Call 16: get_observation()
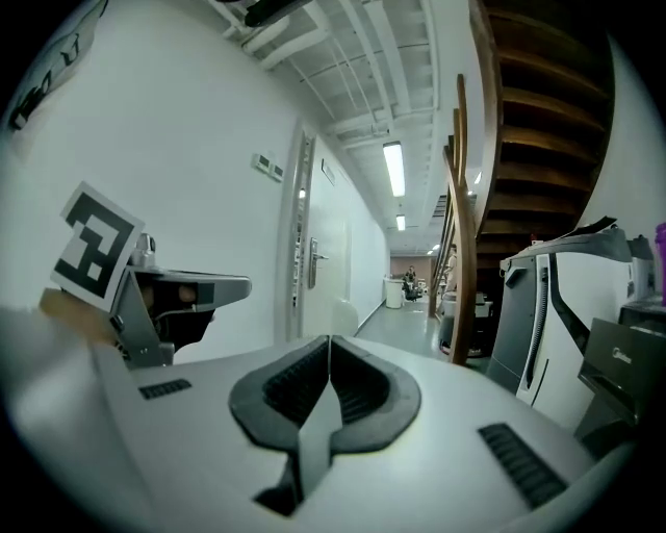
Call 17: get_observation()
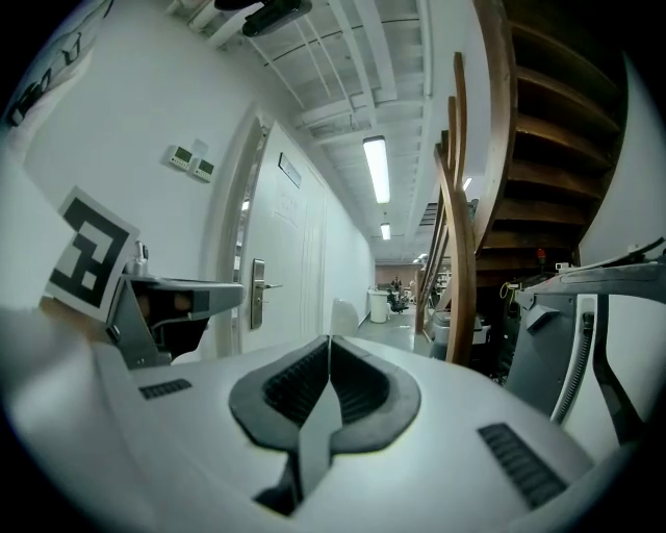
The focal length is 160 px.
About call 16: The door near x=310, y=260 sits 103 centimetres from the camera.
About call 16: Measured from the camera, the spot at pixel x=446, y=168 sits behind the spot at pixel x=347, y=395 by 127 centimetres.
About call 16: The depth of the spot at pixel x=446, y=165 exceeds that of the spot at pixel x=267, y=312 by 52 centimetres.
